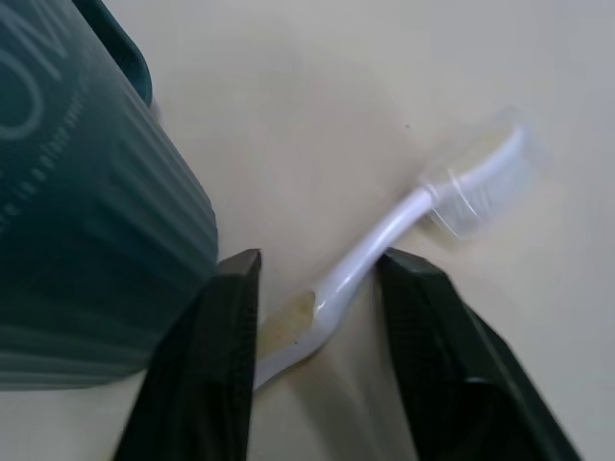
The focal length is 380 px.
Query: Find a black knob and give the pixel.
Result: I don't see a black knob.
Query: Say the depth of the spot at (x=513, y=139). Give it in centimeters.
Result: About 11.0 centimeters.
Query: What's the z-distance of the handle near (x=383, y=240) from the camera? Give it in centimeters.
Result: About 9.5 centimeters.
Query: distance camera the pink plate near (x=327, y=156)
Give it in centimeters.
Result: No pink plate in view, so I can't say.
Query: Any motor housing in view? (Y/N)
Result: N.
